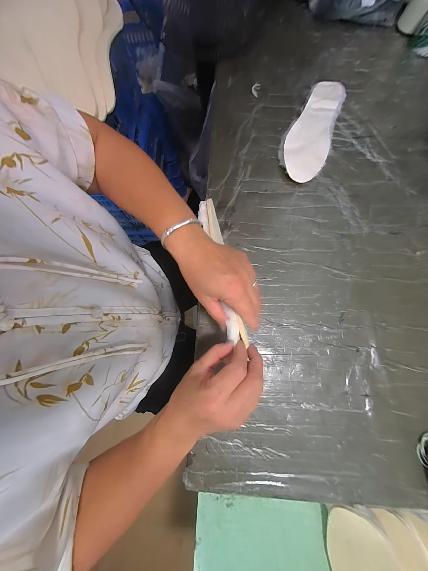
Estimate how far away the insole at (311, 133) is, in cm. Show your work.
Endpoints: (328, 81), (294, 182)
Physical span ≈ 23.8 cm
Span in the image = sqrt((328 - 294)^2 + (182 - 81)^2) = 107 px
Focal length ≈ 190 px
Distance = focal length * physical span / span in the image = 190 * 23.8 / 107 = 42.3 cm
